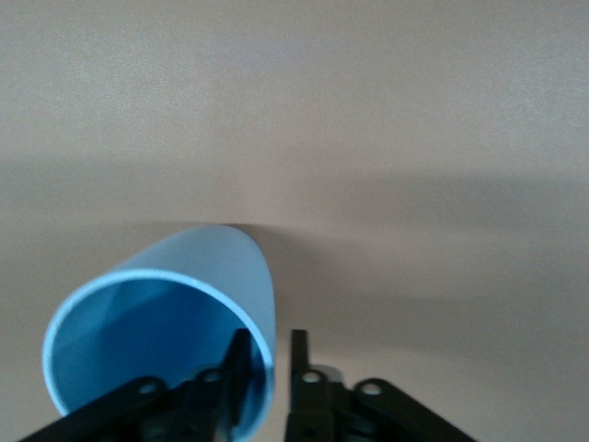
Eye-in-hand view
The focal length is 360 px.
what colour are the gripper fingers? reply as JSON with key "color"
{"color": "black"}
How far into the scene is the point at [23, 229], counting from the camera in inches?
8.8 in
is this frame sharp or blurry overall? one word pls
Blurry
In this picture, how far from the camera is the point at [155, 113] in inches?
7.9 in
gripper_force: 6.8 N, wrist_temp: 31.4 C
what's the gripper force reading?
6.8 N
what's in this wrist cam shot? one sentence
A light-blue cup lies on its side on a plain greyish-beige surface, with the two black gripper fingers at the bottom of the frame and one of them overlapping the cup's opening.
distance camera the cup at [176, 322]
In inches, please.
7.5 in
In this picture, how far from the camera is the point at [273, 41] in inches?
7.4 in
